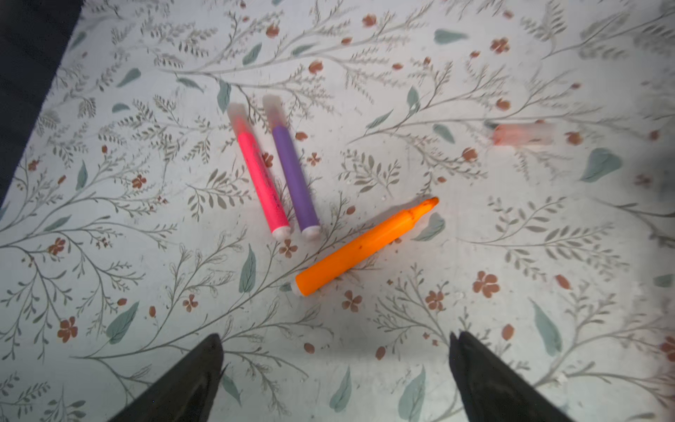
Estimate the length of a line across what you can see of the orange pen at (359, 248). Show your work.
Physical size ~ 11.8 cm
Edge pixels: (298, 288), (438, 198)
Size in the image = sqrt((438 - 298)**2 + (288 - 198)**2) = 166 px
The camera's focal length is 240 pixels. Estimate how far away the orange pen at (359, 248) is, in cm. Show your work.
Distance from the camera = focal length * physical size / size in the image = 240 * 11.8 / 166 = 17.1 cm
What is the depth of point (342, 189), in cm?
19.7
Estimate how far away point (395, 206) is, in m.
0.19
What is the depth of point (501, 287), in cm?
16.1
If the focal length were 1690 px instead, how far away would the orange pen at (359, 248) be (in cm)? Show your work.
Distance from the camera = focal length * physical size / size in the image = 1690 * 11.8 / 166 = 120.1 cm
